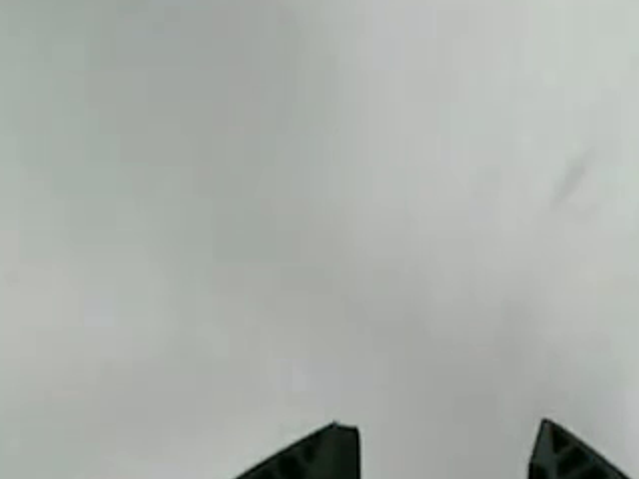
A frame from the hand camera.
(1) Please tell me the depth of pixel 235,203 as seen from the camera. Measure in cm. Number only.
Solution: 22.4
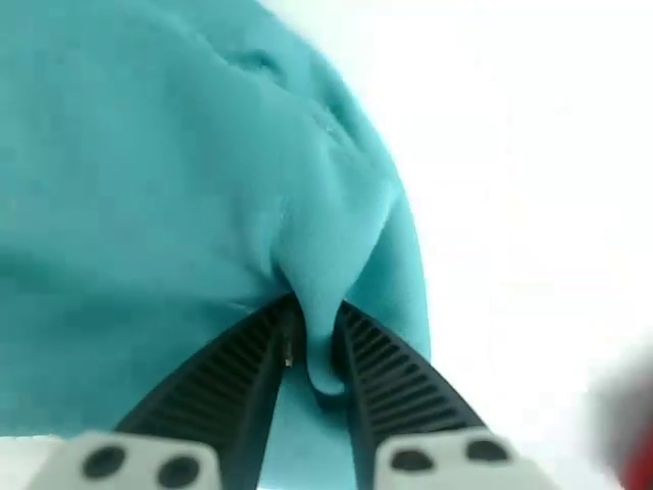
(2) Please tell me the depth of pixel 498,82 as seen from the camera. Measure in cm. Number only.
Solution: 18.6
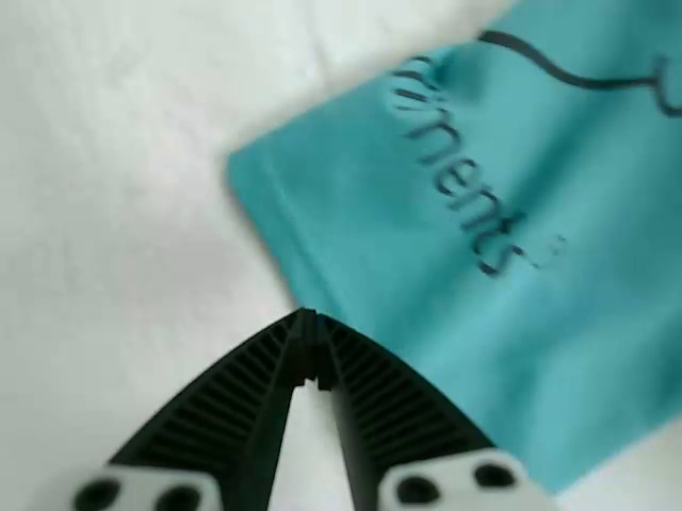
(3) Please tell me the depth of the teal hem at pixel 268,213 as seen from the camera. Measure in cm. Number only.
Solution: 16.5
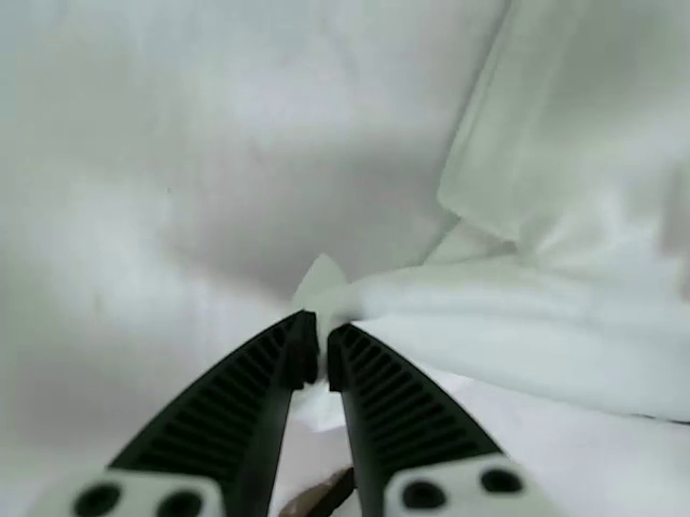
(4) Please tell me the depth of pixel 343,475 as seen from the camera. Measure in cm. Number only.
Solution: 20.8
